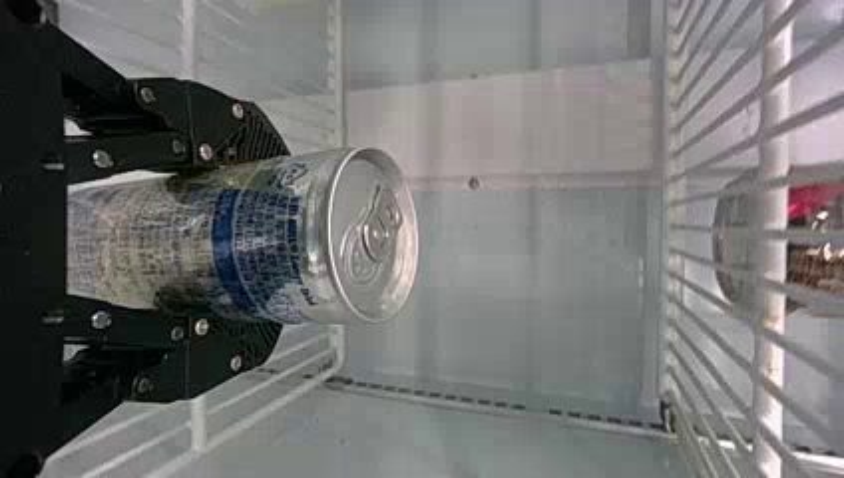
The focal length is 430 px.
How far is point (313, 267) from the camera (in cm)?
11.3
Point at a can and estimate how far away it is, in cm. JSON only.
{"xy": [273, 239], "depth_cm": 11.5}
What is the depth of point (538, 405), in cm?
35.1
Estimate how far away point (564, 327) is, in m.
0.367
